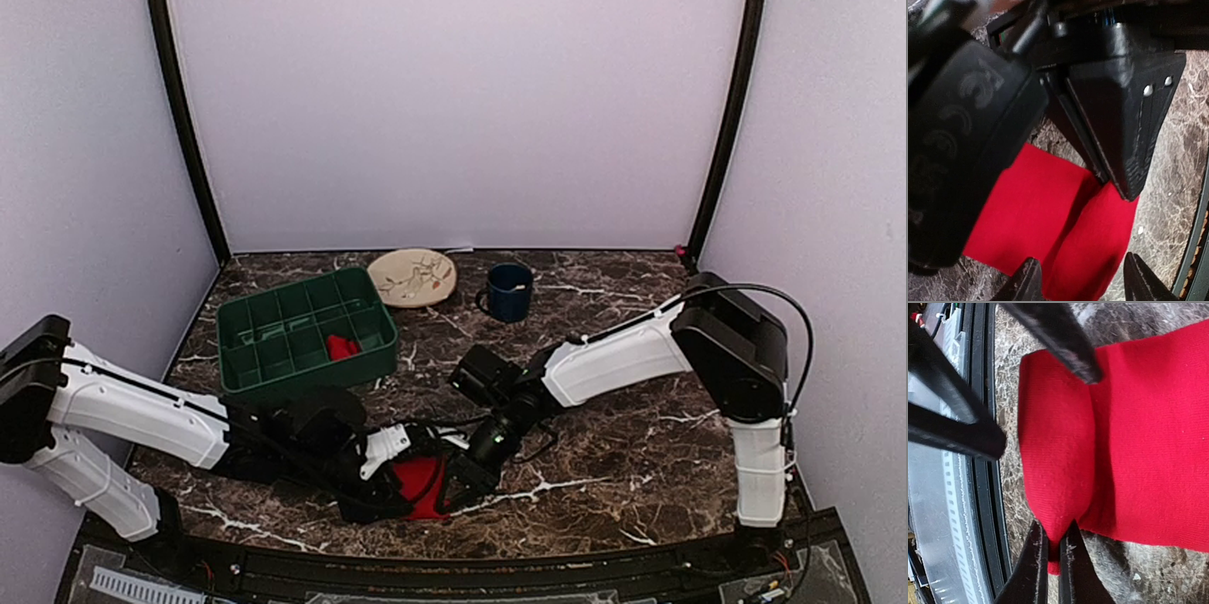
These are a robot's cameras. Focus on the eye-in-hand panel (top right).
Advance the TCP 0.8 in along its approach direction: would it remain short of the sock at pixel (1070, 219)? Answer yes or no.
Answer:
Yes
